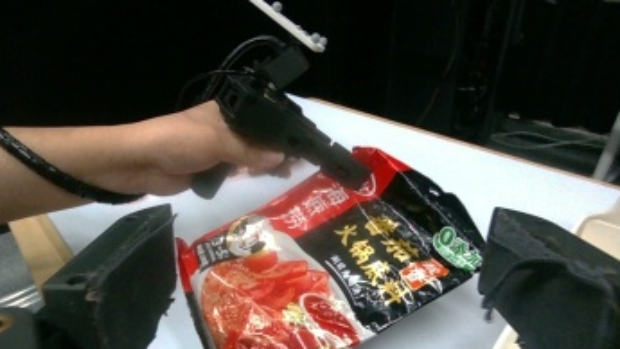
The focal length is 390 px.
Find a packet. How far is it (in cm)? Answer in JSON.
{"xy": [310, 274], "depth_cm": 29.1}
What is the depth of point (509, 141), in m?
1.942
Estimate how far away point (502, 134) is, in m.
2.003
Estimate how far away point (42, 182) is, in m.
0.296
